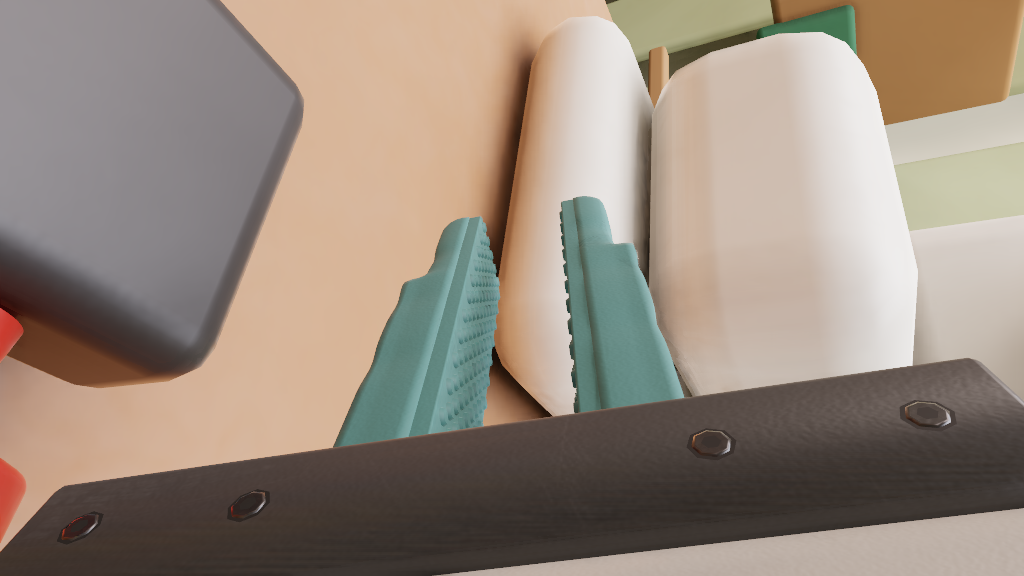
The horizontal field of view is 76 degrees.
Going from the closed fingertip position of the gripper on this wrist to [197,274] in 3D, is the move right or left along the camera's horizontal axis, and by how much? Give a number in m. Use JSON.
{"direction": "left", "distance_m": 0.079}

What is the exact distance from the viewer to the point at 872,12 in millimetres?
1421

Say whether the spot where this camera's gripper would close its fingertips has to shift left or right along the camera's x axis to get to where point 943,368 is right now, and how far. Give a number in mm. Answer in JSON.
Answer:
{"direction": "right", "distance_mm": 41}

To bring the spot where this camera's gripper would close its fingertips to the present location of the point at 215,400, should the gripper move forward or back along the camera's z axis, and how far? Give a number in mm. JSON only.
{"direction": "forward", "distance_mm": 58}

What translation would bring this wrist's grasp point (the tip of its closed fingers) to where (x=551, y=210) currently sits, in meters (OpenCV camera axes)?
(0.021, -0.040, 0.252)

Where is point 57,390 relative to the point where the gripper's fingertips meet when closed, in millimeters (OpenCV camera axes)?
(-139, 42, 9)

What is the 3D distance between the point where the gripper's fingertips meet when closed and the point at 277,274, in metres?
0.140

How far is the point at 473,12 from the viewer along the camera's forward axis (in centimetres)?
48.8

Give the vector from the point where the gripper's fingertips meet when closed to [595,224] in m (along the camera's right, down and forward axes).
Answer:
(0.015, -0.004, -0.027)

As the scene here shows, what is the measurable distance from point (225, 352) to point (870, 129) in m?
0.415

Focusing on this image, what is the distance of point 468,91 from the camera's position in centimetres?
46.4

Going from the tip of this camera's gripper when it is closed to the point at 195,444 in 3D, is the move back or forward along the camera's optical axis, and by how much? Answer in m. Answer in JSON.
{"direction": "forward", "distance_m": 0.048}

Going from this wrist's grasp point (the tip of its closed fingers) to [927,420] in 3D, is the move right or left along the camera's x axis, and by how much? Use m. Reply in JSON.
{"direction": "right", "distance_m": 0.035}

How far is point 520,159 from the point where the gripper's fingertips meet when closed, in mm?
322

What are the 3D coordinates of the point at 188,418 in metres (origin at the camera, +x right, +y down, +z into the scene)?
(-0.114, 0.046, 0.232)

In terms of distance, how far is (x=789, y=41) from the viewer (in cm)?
48.5

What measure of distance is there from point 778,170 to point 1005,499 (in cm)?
40.1

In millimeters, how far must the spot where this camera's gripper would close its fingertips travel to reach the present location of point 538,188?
274

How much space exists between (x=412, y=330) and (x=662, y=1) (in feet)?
9.745

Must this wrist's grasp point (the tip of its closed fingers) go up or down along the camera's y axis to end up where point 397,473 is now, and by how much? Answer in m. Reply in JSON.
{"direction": "down", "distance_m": 0.032}
